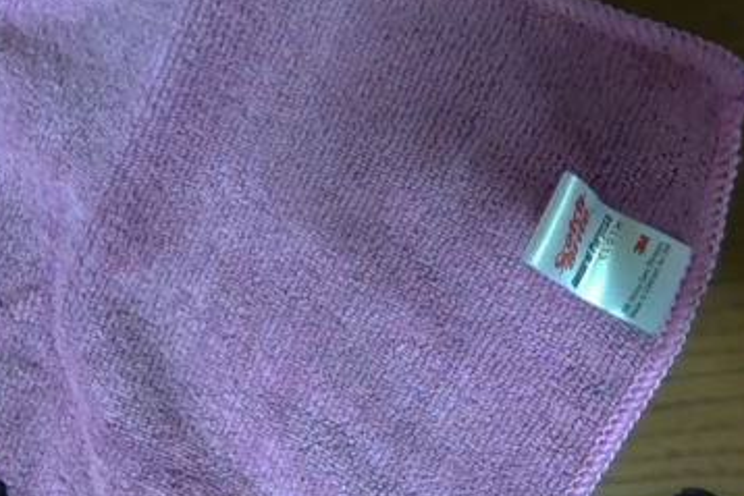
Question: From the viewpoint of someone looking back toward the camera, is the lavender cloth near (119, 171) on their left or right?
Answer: right

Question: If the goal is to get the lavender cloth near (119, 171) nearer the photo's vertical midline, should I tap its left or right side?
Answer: left

